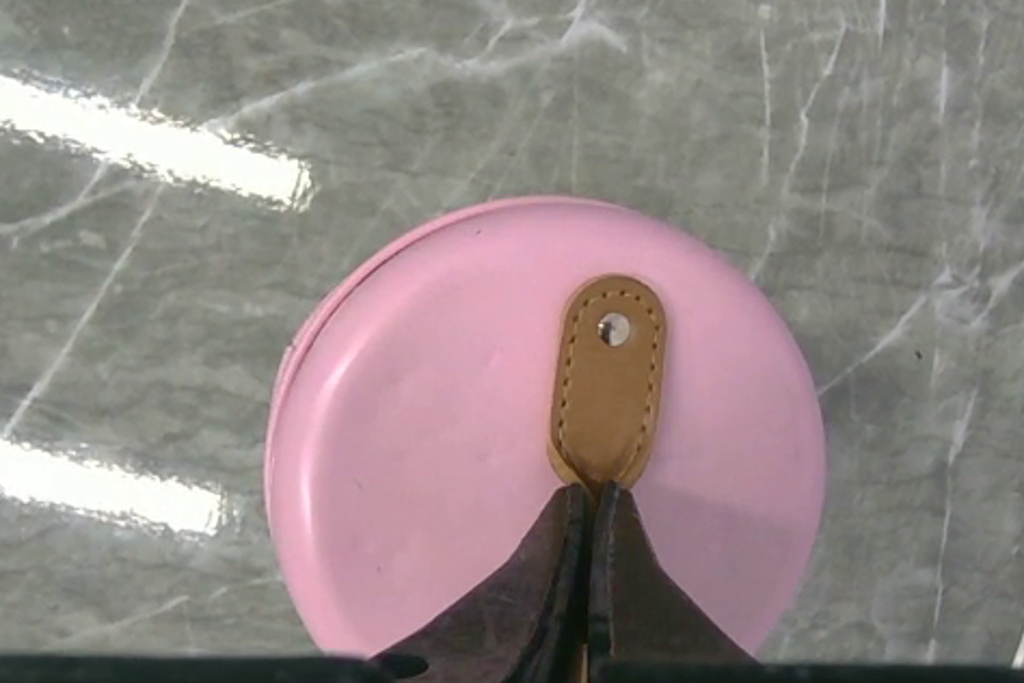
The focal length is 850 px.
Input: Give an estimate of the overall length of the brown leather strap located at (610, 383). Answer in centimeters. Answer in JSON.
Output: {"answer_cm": 4}
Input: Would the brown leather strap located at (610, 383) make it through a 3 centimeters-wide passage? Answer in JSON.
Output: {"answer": true}
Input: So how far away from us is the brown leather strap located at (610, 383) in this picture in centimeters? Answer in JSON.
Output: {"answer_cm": 15}
